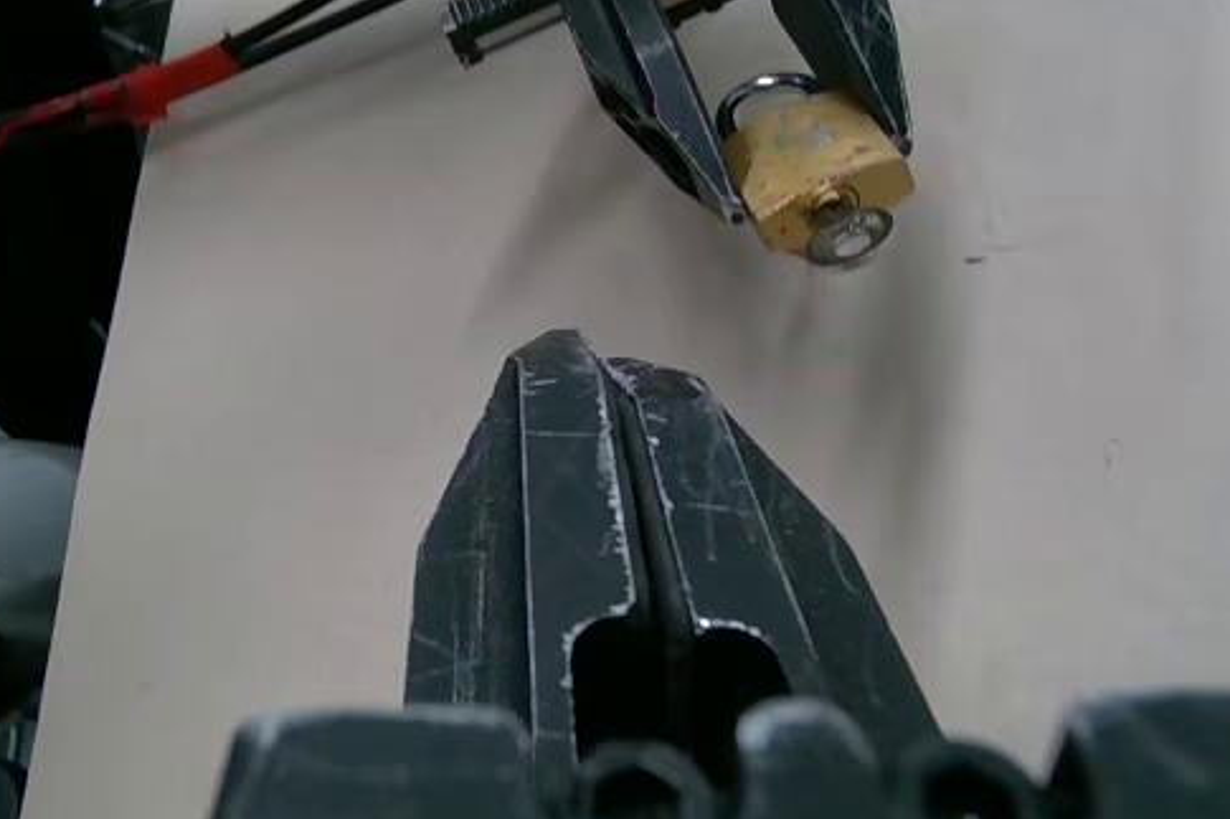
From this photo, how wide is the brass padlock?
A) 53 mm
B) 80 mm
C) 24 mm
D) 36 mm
C

